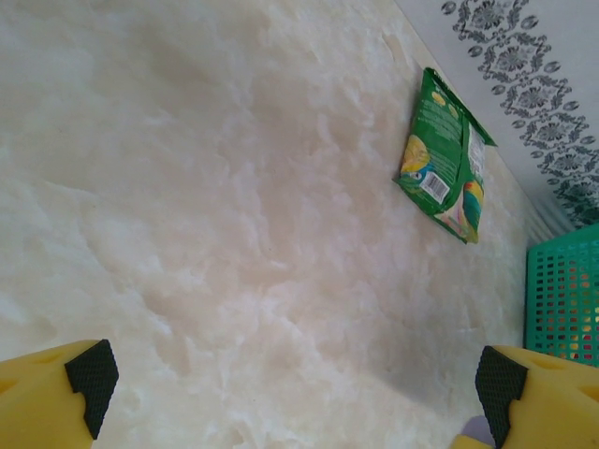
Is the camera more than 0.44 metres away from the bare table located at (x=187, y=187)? No
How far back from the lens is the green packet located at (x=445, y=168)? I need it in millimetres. Approx. 359 millimetres
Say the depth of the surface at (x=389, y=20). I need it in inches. Approx. 15.4 inches
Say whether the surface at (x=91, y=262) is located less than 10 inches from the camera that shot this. Yes
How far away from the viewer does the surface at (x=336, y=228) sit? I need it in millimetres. Approx. 295 millimetres
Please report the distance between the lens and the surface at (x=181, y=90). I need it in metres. Approx. 0.228 metres
